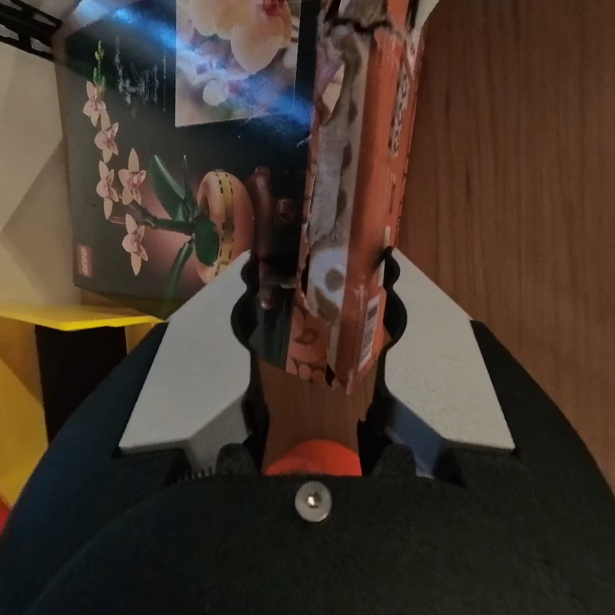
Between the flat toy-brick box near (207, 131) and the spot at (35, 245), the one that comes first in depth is the flat toy-brick box near (207, 131).
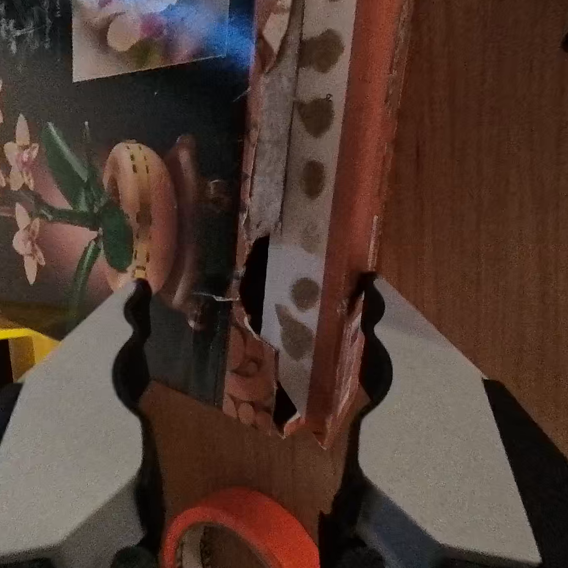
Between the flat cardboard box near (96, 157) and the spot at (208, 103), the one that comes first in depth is the spot at (208, 103).
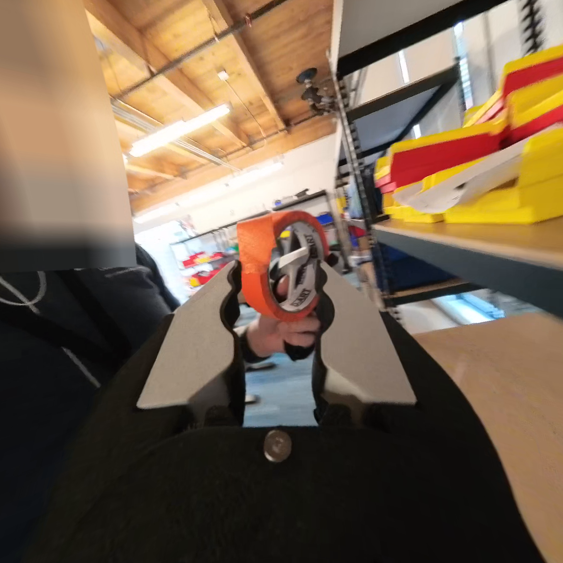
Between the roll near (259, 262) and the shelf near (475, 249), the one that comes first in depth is the roll.
